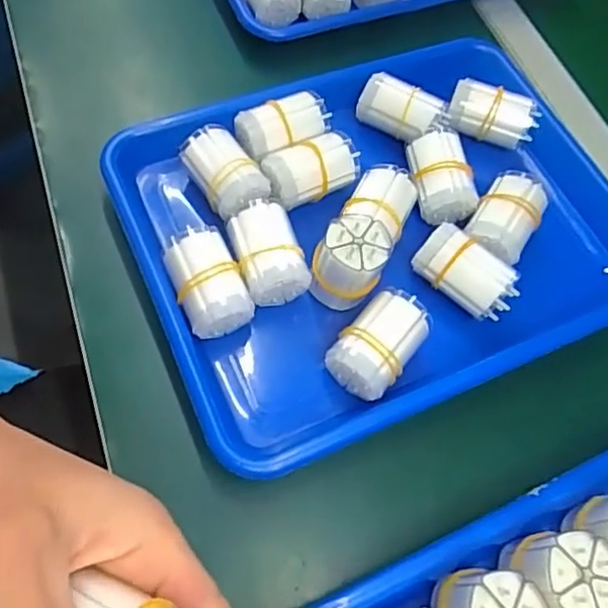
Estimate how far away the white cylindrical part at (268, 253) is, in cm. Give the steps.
Edges: (250, 203), (291, 301)
True span ≈ 6.7 cm
Span in pixels = sqrt((291 - 250)^2 + (301 - 203)^2) = 106 px
Focal length ≈ 640 px
Depth = focal length * true span / span in pixels = 640 * 6.7 / 106 = 40.5 cm
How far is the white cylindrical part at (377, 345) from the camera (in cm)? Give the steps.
Edges: (411, 296), (345, 390)
True span ≈ 6.9 cm
Span in pixels = sqrt((411 - 345)^2 + (390 - 296)^2) = 115 px
Depth = focal length * true span / span in pixels = 640 * 6.9 / 115 = 38.4 cm
